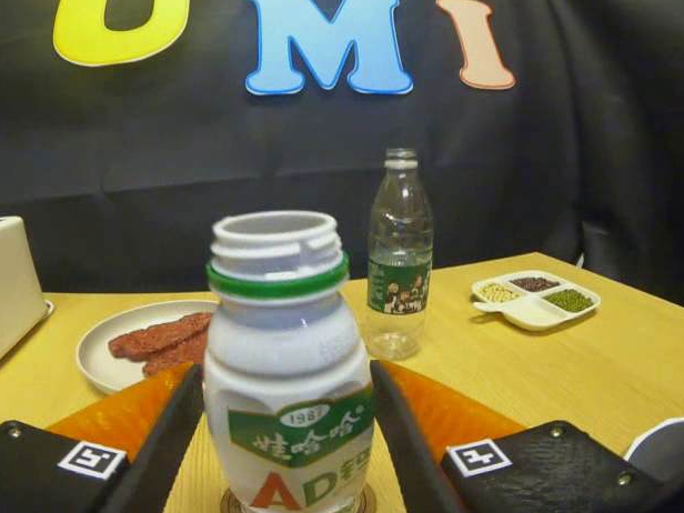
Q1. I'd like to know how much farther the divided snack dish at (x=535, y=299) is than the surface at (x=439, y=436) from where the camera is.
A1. approx. 12.3 inches

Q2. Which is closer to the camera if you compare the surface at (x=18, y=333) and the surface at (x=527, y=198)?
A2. the surface at (x=18, y=333)

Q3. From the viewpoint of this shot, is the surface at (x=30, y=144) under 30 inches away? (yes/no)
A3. yes

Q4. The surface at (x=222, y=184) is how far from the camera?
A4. approx. 23.9 inches

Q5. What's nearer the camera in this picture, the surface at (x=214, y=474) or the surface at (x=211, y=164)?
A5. the surface at (x=214, y=474)

